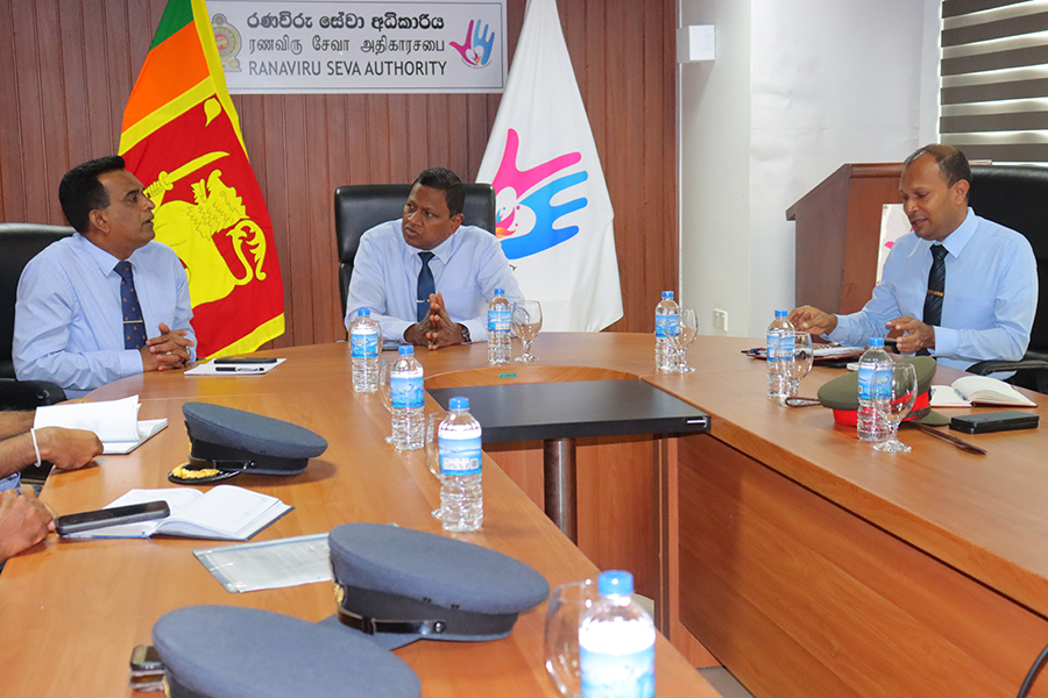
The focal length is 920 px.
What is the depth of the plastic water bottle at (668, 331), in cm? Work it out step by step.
Opposite edges: (666, 290), (666, 371)
Real span ≈ 20.7 cm
Apparent span = 371 - 290 = 81 px
Distance = focal length × real span / apparent span = 920 × 20.7 / 81 = 235.1 cm
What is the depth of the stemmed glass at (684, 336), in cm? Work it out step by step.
Opposite edges: (688, 308), (683, 372)
Real span ≈ 16.6 cm
Apparent span = √((688 - 683)² + (372 - 308)²) = 64 px
Distance = focal length × real span / apparent span = 920 × 16.6 / 64 = 238.6 cm
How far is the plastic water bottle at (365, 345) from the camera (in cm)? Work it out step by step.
Opposite edges: (362, 307), (369, 392)
Real span ≈ 20.7 cm
Apparent span = √((369 - 362)² + (392 - 307)²) = 85 px
Distance = focal length × real span / apparent span = 920 × 20.7 / 85 = 224.0 cm
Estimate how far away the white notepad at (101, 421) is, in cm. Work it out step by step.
Opposite edges: (34, 418), (167, 426)
Real span ≈ 24.9 cm
Apparent span = √((167 - 34)² + (426 - 418)²) = 133 px
Distance = focal length × real span / apparent span = 920 × 24.9 / 133 = 172.2 cm
